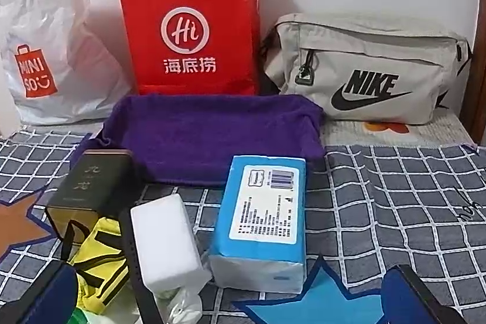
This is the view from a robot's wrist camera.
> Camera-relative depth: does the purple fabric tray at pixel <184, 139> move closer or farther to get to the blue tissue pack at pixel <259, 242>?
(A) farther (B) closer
B
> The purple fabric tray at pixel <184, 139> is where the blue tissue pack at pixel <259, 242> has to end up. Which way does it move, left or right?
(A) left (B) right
A
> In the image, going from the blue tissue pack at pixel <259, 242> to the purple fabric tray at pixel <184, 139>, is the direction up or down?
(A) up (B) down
A
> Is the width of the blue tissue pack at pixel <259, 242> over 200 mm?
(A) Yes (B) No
B
